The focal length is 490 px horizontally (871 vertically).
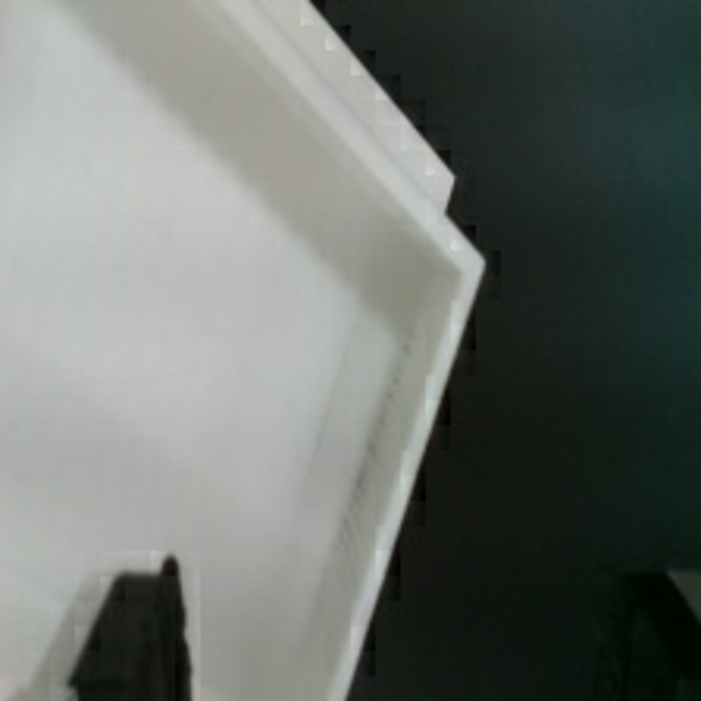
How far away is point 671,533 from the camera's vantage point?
0.618ft

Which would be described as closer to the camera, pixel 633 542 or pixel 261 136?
pixel 261 136

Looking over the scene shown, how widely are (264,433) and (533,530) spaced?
0.315 feet

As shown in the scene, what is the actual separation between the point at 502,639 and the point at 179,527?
0.110 meters

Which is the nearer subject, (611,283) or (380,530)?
(380,530)

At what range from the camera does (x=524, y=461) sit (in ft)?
0.554

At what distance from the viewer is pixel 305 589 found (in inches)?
5.85

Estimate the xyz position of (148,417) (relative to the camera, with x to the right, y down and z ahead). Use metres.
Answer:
(-0.055, 0.011, 0.133)

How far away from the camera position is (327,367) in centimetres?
14.3

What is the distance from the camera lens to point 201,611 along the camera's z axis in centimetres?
14.1

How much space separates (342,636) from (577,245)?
4.17 inches

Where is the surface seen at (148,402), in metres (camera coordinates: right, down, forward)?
(-0.055, 0.009, 0.133)

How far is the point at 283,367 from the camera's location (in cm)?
14.1

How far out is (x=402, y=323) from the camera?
146mm

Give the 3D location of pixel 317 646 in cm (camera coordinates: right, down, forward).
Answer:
(-1.1, 4.7, 13.8)

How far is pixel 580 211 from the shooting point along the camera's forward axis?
165 millimetres

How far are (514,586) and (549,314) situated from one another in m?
0.054

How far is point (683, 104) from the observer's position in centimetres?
17.1

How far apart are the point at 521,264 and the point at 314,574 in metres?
0.086

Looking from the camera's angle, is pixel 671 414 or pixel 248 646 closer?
pixel 248 646

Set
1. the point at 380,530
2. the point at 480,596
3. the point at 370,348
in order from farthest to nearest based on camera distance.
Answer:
the point at 480,596, the point at 370,348, the point at 380,530

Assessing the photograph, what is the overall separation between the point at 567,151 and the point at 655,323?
51 mm

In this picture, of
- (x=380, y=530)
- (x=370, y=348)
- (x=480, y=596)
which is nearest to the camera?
(x=380, y=530)
